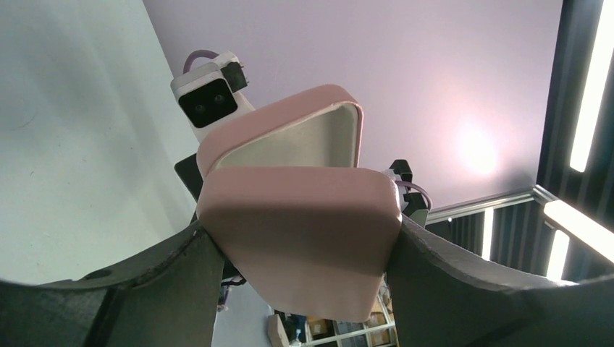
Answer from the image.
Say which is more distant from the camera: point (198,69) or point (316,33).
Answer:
point (316,33)
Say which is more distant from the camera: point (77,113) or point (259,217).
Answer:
point (77,113)
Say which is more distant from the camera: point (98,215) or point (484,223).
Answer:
point (484,223)
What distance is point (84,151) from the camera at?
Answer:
approximately 0.351m
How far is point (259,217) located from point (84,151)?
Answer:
approximately 0.349m
